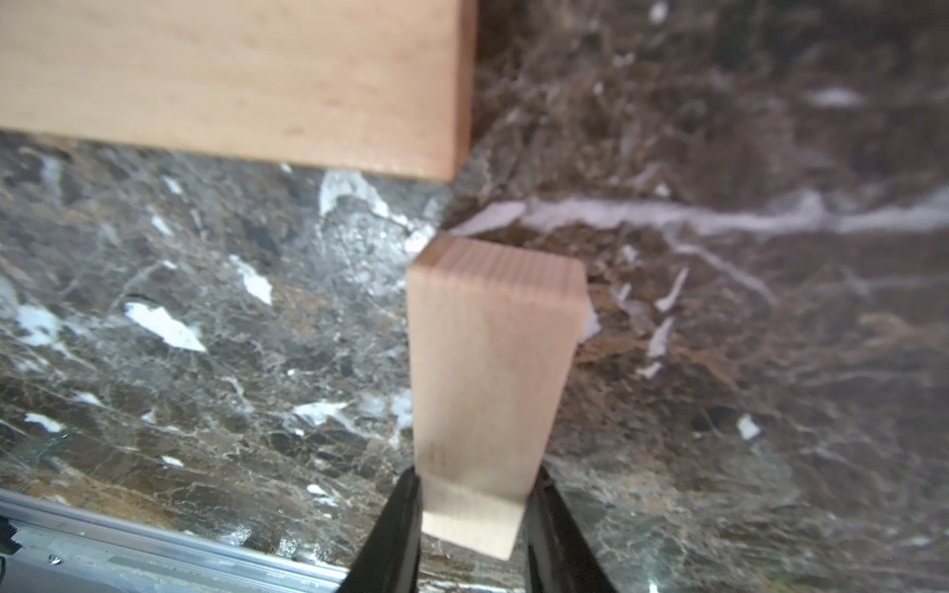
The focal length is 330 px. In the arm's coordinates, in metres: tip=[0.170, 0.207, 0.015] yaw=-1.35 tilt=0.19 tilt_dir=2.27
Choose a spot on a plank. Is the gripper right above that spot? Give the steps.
Plank: pixel (337, 83)
Where the gripper would land: (473, 487)
Gap right in the picture: about -0.016 m
Gap up in the picture: about 0.093 m
Picture right, in the arm's axes = (cos(yaw), sin(yaw)) = (cos(-1.35), sin(-1.35)) = (0.219, -0.976)
Picture up, in the arm's axes = (-sin(yaw), cos(yaw)) = (0.976, 0.219)
Move = gap right * picture right + gap up * picture up = -0.016 * (0.219, -0.976) + 0.093 * (0.976, 0.219) = (0.087, 0.036) m
Goal = tip + move = (0.170, 0.207) + (0.087, 0.036) = (0.257, 0.243) m
Length of the move = sqrt(0.087^2 + 0.036^2) = 0.094 m
Lined up (within 0.02 m)? 0.094 >= 0.02, so no
